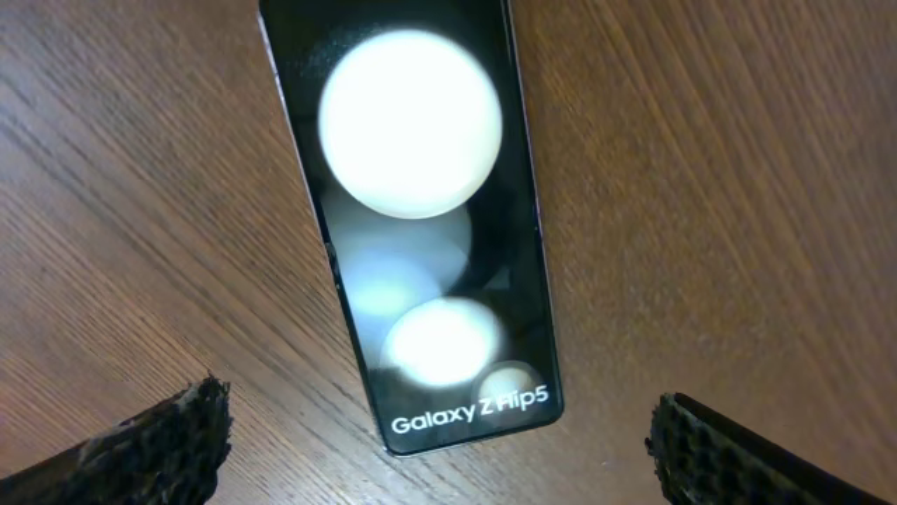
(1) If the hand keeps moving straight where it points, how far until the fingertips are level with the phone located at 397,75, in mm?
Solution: 76 mm in the pointing direction.
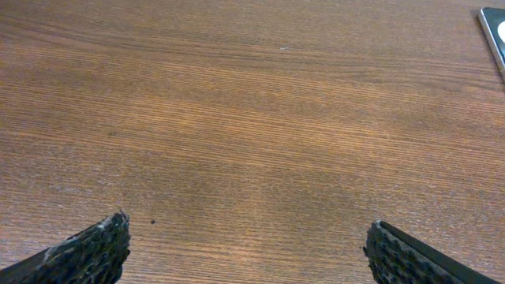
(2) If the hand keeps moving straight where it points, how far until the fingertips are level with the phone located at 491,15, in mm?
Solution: 262 mm in the pointing direction.
